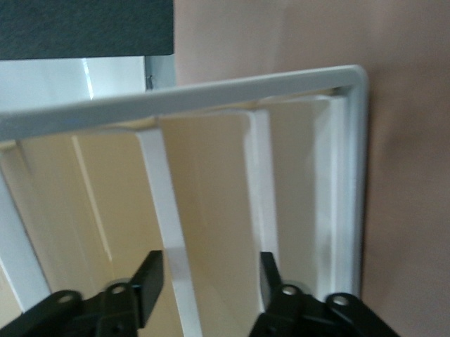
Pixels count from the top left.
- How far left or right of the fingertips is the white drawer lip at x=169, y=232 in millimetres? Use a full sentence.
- The lateral move that lines the hand up with the white drawer lip at x=169, y=232 is 22 mm left.
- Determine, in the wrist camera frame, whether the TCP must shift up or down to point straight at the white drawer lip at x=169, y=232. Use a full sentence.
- In this camera frame, the fingers aim at the white drawer lip at x=169, y=232 once they move up.
